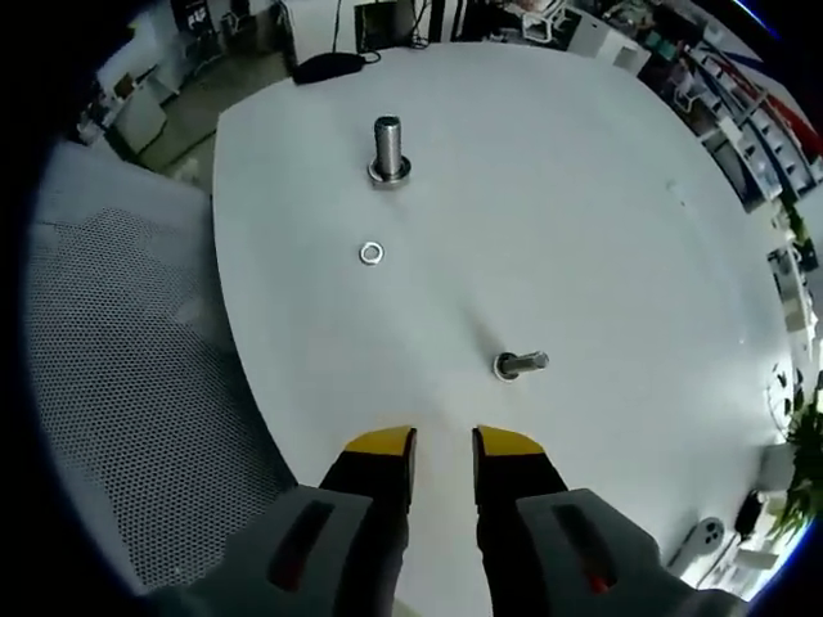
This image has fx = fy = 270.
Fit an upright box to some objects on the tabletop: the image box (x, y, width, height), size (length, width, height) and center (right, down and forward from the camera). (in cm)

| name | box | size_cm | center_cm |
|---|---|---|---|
| silver metal bolt | [493, 351, 56, 31] | [1.9, 1.1, 6.1] | [6.3, 3.5, 15.1] |
| silver metal bolt | [368, 116, 44, 72] | [3.5, 2.3, 6.6] | [-2.1, -11.7, 18.8] |

